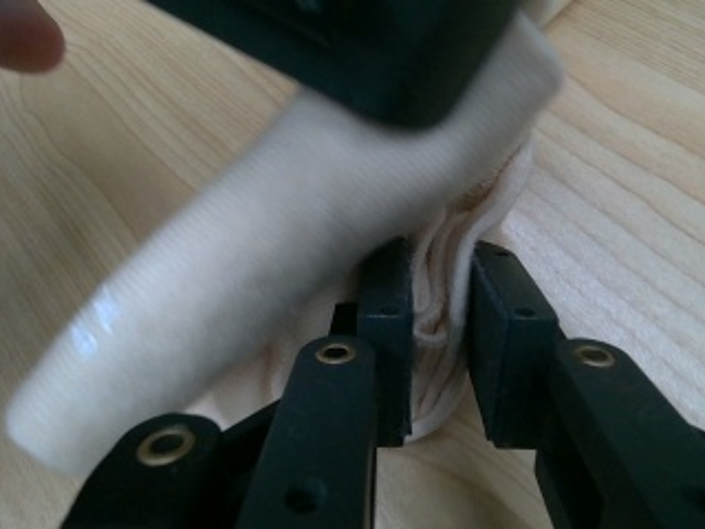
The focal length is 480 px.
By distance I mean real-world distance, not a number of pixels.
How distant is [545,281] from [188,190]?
10.5cm

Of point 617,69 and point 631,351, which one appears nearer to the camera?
point 631,351

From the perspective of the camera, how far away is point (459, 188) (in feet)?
0.224

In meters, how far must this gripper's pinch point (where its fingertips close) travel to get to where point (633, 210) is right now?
0.056

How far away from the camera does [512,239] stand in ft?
0.386

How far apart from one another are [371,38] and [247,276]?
0.123 ft

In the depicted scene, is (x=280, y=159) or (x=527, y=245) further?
(x=527, y=245)

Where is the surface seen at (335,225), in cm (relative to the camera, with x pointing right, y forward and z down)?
(-0.2, 7.0, -0.6)

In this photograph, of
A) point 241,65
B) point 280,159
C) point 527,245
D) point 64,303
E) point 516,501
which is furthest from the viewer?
point 241,65

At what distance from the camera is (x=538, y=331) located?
69 millimetres

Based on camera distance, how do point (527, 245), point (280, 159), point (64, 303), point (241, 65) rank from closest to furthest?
1. point (280, 159)
2. point (527, 245)
3. point (64, 303)
4. point (241, 65)

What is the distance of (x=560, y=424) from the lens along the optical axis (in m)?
0.066

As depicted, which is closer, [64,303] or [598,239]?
[598,239]

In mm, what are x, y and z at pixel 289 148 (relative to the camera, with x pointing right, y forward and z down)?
(-8, 67, -16)

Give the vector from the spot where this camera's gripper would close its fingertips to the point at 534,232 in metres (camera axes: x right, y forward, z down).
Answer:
(0.027, 0.006, -0.017)

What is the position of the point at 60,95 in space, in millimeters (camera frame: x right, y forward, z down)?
(-104, 180, -60)

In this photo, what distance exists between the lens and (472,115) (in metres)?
0.060

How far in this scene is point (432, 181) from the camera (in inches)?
2.59

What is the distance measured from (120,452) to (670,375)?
0.338 feet

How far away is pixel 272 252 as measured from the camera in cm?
7.1

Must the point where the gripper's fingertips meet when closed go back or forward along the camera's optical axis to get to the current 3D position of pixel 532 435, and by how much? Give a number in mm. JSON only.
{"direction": "back", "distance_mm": 37}

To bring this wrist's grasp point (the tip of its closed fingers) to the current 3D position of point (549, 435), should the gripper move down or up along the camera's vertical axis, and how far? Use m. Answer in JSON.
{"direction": "down", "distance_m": 0.017}

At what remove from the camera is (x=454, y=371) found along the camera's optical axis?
93 mm

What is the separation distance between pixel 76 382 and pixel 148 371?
1.1 cm

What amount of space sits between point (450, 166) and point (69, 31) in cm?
19.5

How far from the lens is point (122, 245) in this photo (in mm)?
145

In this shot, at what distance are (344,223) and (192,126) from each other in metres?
0.109
